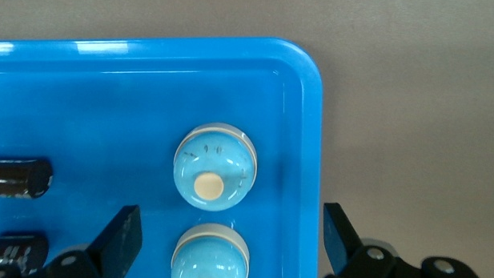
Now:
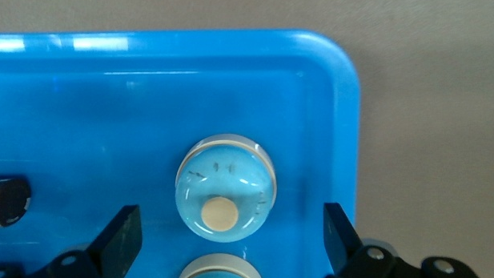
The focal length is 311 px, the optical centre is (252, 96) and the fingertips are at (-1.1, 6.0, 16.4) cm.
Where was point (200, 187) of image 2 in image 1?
[193, 165]
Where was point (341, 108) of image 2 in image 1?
[307, 101]
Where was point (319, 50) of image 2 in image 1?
[290, 54]
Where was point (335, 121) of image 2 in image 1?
[303, 112]
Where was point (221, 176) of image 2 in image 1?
[210, 156]
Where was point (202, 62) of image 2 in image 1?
[195, 64]
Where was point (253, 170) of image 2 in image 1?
[237, 151]
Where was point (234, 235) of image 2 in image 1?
[221, 204]
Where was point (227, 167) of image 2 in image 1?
[215, 149]
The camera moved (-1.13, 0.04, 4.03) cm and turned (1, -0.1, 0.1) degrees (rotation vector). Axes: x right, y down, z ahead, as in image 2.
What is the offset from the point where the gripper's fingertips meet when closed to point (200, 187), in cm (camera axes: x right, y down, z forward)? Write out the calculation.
Same point in image 1: (193, 165)
Lens distortion: small
Without the rotation = (193, 165) rotated by (-1, 0.1, -0.1) degrees = (193, 171)
Disparity in y = 171 - 187 = -16 px
Pixels from centre = 171 - 96 = 75 px
Depth = (focal length × move down - pixels from centre × move ahead) / disparity = (311 × 0.04 - 75 × 4.03) / (-16) = (12.44 - 302.25) / (-16) = -289.81 / (-16) = 18.1 cm
Right of the camera = (x - centre x) × depth / focal length = (200 - 252) × 18.1 / 311 = -3.0 cm
Down from the camera = (y - centre y) × depth / focal length = (187 - 96) × 18.1 / 311 = 5.3 cm
From the fingertips = (right, down, depth) - fingertips = (-3.0, 5.3, 18.1) - (-1.1, 6.0, 16.4) = (-1.9, -0.7, 1.7) cm
Would closing now pinch that exact spot? no
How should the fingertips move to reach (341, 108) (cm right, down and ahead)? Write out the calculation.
Same point in image 1: (307, 101)
Lens distortion: small
Without the rotation = (307, 101) rotated by (-1, 0.1, -0.1) degrees = (308, 106)
Disparity in x = 308 - 341 = -33 px
Pixels from centre = 308 - 252 = 56 px
Depth = (focal length × move right - pixels from centre × move ahead) / disparity = (311 × (-1.13) - 56 × 4.03) / (-33) = (-351.43 - 225.68) / (-33) = -577.11 / (-33) = 17.5 cm
Right of the camera = (x - centre x) × depth / focal length = (341 - 252) × 17.5 / 311 = 5.0 cm
Down from the camera = (y - centre y) × depth / focal length = (108 - 96) × 17.5 / 311 = 0.7 cm
From the fingertips = (right, down, depth) - fingertips = (5.0, 0.7, 17.5) - (-1.1, 6.0, 16.4) = (6.1, -5.3, 1.1) cm
Would closing now pinch that exact spot? no
